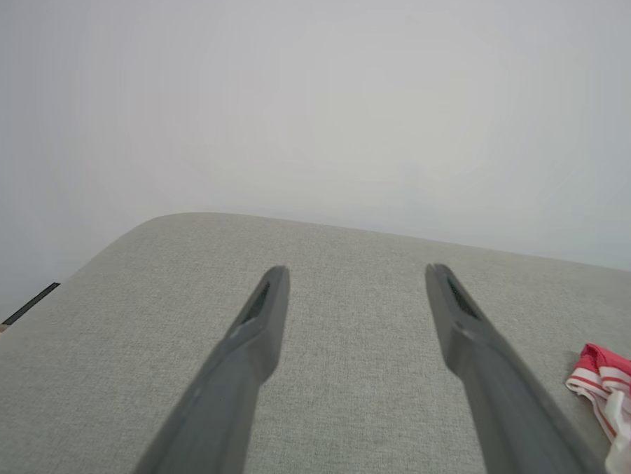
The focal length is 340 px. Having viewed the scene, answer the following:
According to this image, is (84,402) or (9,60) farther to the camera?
(9,60)

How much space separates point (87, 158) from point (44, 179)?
8.5cm

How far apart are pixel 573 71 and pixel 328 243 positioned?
17.05 inches

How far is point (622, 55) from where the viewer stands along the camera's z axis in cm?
41.3

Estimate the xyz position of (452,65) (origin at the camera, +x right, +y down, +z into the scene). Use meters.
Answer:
(0.190, -0.241, 0.448)

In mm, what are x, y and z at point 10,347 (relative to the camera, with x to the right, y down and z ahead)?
(-220, 80, 267)

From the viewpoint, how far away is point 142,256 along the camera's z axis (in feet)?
1.234

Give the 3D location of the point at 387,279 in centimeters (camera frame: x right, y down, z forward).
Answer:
(7.3, 4.3, 34.3)

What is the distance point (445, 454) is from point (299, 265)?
0.701 feet

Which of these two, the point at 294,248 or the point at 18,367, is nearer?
the point at 18,367

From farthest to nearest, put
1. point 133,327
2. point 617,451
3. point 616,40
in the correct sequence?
point 616,40 > point 133,327 > point 617,451

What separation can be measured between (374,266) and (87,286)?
269 millimetres

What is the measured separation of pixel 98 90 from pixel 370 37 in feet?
1.264

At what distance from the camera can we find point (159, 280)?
34.1cm

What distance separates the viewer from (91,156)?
548 mm

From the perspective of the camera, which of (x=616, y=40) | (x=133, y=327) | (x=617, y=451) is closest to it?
(x=617, y=451)

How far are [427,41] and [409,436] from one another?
0.461 meters

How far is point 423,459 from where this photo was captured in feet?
0.670

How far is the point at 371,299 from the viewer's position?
31.9cm

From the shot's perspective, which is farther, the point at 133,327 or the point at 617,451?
the point at 133,327

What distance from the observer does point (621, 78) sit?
1.408 ft

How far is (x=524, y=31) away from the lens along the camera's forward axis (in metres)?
0.416

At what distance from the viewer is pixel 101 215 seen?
23.61 inches
